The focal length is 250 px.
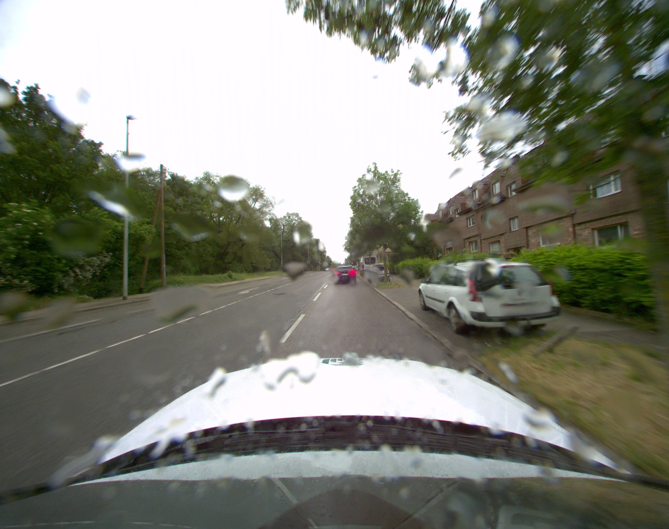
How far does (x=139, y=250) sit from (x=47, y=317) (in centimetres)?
678

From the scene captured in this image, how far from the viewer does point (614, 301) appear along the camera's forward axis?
19.1 feet

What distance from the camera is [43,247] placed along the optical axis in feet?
37.5

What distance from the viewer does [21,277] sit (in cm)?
1059

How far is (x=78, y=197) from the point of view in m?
15.8

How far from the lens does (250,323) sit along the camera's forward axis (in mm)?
6715

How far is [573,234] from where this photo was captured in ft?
49.2

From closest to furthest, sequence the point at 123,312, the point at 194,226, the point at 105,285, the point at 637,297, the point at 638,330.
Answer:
1. the point at 638,330
2. the point at 637,297
3. the point at 123,312
4. the point at 105,285
5. the point at 194,226

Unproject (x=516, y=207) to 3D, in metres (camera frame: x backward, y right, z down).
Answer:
(-19.67, 13.93, -4.33)

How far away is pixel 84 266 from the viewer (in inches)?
516

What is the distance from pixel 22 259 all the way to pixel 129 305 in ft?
14.9

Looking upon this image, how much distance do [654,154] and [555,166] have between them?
2.74 ft

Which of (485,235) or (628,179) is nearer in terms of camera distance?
(628,179)

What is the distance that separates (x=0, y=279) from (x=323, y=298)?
1320 cm

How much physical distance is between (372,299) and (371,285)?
282 inches

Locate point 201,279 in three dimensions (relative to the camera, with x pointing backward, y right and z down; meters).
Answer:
(-23.48, -12.95, 1.53)

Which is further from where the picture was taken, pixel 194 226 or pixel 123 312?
pixel 194 226

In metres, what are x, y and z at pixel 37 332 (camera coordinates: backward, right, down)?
(-6.52, -7.87, 1.77)

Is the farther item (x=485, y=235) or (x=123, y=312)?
(x=485, y=235)

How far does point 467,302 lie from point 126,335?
7.32 meters

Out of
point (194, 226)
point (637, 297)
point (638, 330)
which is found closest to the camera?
point (638, 330)

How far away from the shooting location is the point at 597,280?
5853mm

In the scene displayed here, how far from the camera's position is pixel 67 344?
5.16 metres
